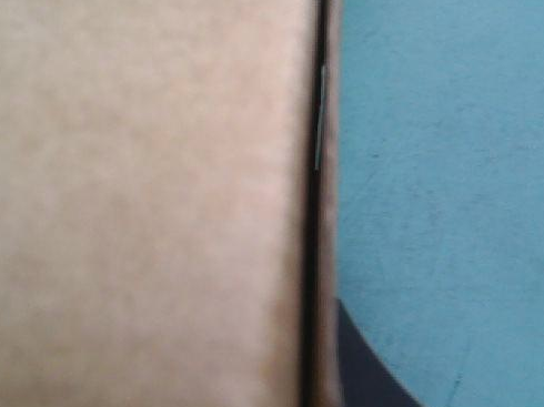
How far does pixel 543,32 sit from pixel 482,180? (in metres) Format: JSON

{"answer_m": 0.093}

Pixel 482,180 — depth? (in metres) Format: JSON

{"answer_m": 0.251}

Please tell me the depth of pixel 541,189 as seen from the camera. (in metres) Format: JSON

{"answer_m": 0.245}

Give the depth of pixel 411,63 relative to the camera. (in metres) Format: JSON

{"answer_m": 0.281}

Distance of pixel 429,44 from the lens? (in metres) Format: JSON

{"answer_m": 0.285}

What distance is pixel 543,32 from the camera at? (in metres) Format: JSON

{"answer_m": 0.279}

